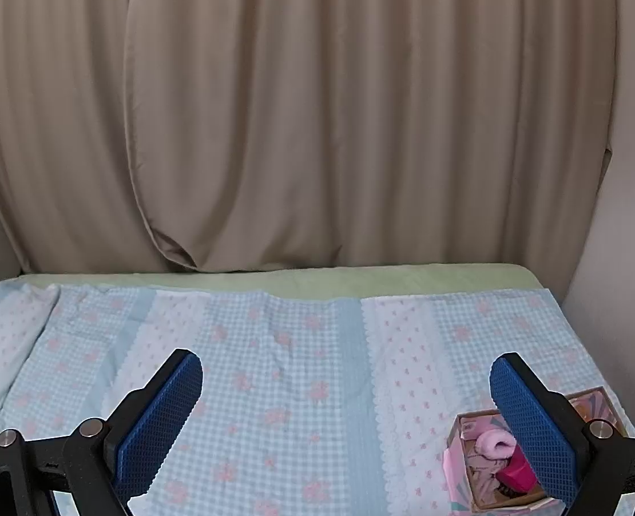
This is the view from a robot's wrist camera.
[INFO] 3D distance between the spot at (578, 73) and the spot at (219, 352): 1.18 metres
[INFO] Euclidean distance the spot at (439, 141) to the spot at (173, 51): 0.71 metres
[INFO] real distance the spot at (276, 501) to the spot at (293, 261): 0.68 metres
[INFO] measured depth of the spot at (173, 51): 0.67 metres
